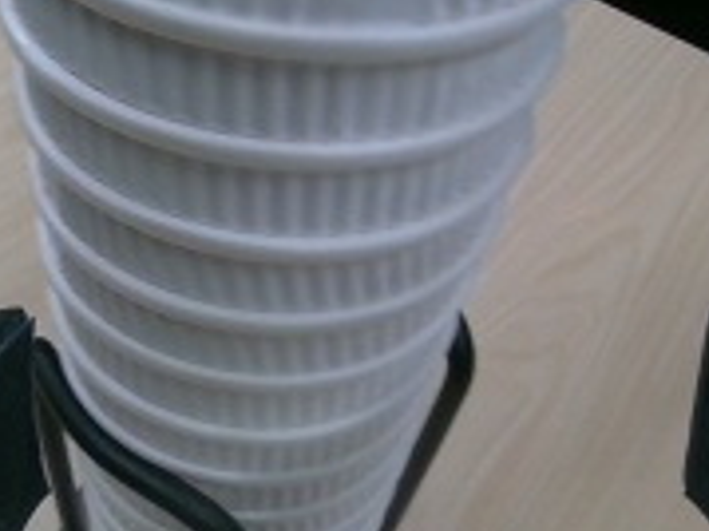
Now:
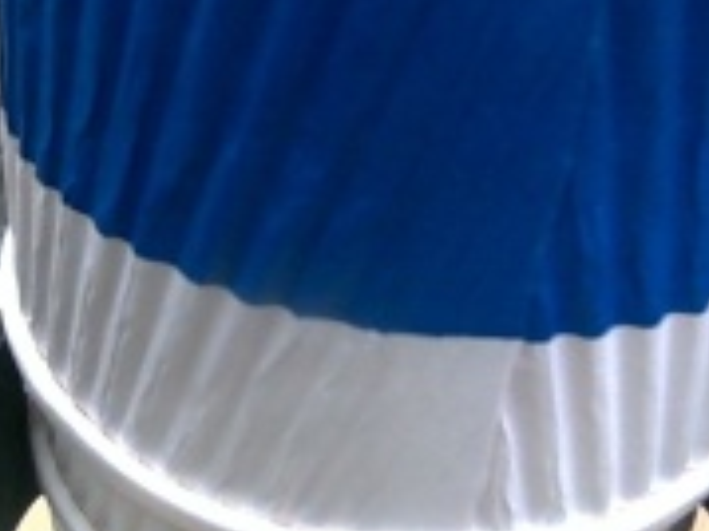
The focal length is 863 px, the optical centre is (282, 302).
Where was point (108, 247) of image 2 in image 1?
moved
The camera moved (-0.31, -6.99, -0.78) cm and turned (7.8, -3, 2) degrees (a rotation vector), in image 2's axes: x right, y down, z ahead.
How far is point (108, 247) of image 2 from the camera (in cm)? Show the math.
Same point in image 1: it moved, so can't triangulate
Depth by eye: about 5.8 cm
